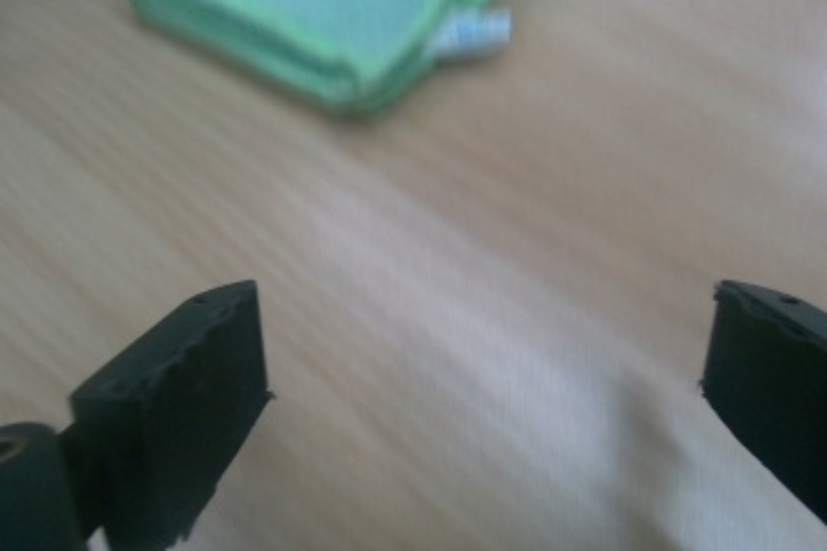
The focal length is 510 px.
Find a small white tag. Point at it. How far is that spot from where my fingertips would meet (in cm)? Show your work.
Where the fingertips would meet: pixel (479, 302), depth ≈ 11.2 cm
Small white tag: pixel (471, 35), depth ≈ 17.2 cm
Forward = object depth - fingertip depth = 17.2 - 11.2 = 6.0 cm
Right of the fingertips ≈ 0.2 cm
Down from the fingertips ≈ -8.8 cm
Distance = √(forward² + right² + down²) = √(6.0² + 0.2² + (-8.8)²) = 10.7 cm
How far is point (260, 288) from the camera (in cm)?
13.7
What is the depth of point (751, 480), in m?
0.109
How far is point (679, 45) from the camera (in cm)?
17.2
